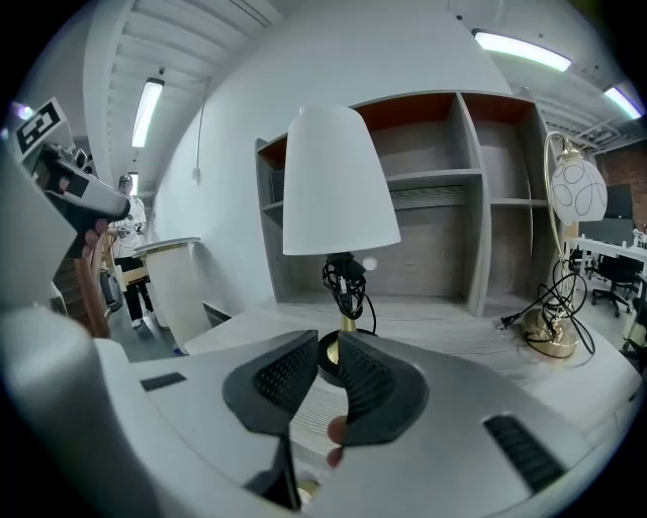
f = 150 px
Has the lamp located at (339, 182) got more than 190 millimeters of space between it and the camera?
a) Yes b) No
b) No
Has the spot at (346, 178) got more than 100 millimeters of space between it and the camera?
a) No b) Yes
b) Yes
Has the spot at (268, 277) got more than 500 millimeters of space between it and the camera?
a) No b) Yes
b) Yes
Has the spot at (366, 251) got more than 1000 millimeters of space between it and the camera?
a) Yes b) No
b) No
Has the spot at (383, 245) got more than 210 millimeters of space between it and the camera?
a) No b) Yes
a) No
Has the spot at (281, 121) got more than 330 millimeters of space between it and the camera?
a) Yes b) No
a) Yes
